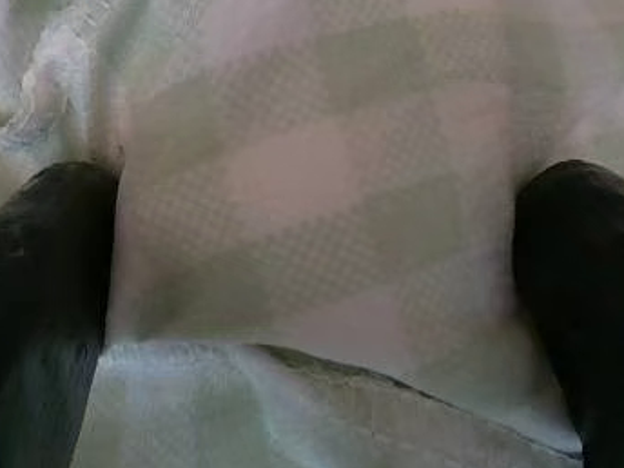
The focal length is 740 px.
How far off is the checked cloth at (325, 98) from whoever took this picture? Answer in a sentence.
It's roughly 8 cm from the lens.
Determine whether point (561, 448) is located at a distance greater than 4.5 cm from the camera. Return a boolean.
true
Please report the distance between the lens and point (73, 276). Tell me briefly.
8 cm.
